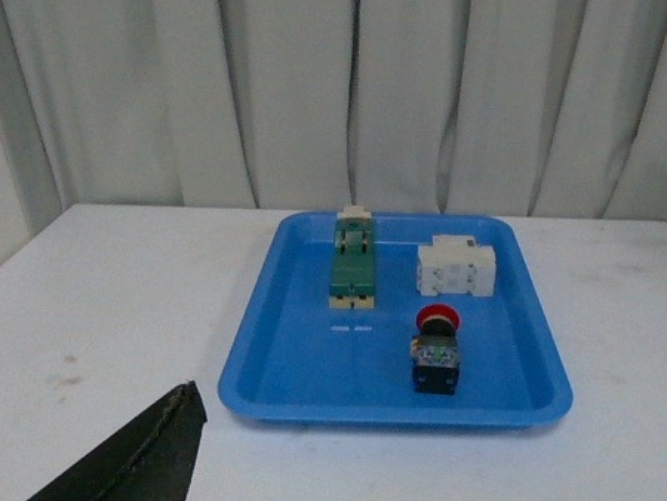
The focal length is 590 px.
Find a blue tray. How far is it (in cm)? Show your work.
Position in the image: (316, 363)
Edges: (245, 316), (546, 322)
Span in pixels = sqrt((546 - 245)**2 + (322 - 316)**2) = 301 px
Actual span ~ 25.8 cm
Depth = focal length * actual span / span in pixels = 590 * 25.8 / 301 = 50.6 cm
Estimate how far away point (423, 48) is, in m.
0.624
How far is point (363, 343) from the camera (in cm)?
52.9
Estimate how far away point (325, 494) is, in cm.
39.3
